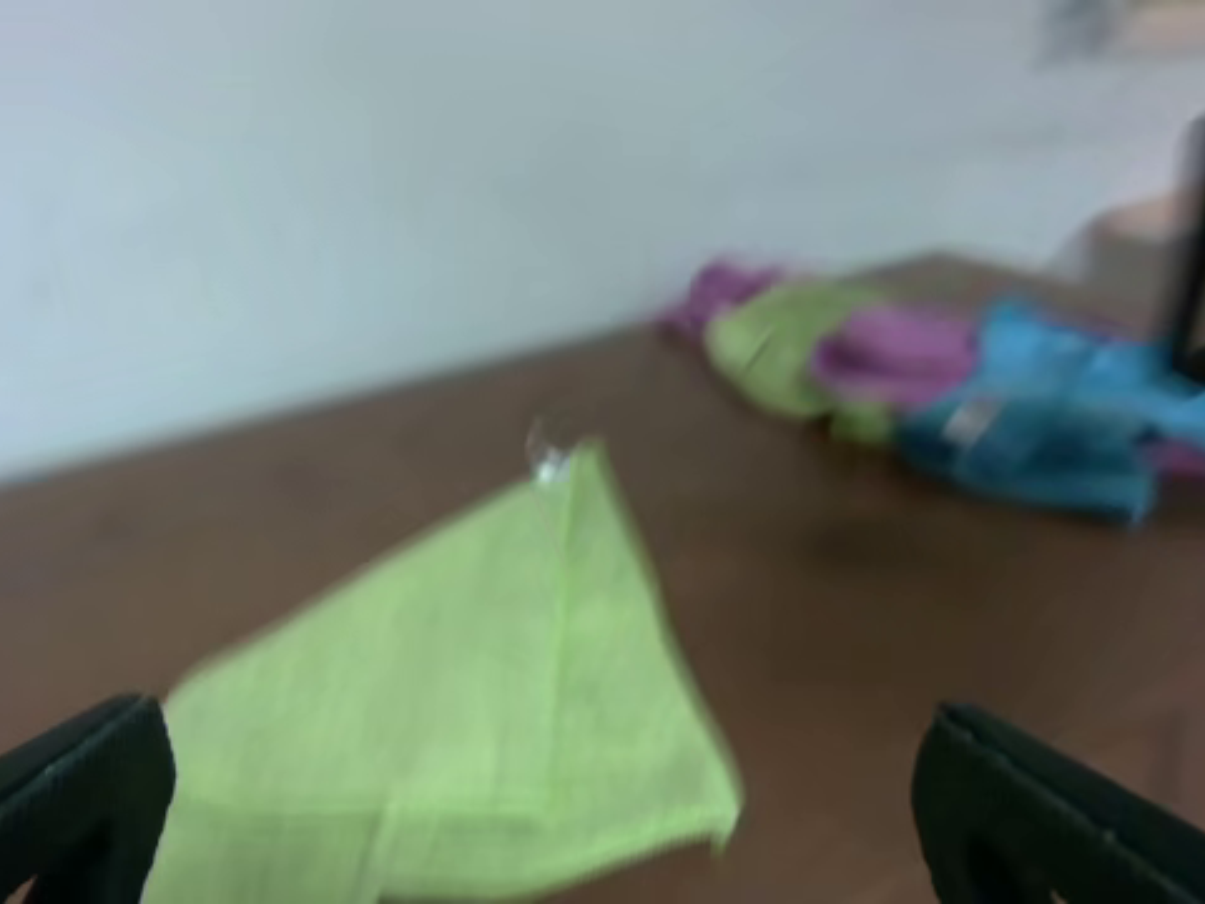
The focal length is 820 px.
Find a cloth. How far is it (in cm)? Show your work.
Location: (894, 355)
Edges: (821, 340), (971, 373)
Size in the image = sqrt((971 - 821)^2 + (373 - 340)^2) = 154 px
True size ≈ 10.9 cm
Depth = focal length * true size / size in the image = 820 * 10.9 / 154 = 58.0 cm
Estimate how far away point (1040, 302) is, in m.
0.861
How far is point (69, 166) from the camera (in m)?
0.530
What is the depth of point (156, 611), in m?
0.427
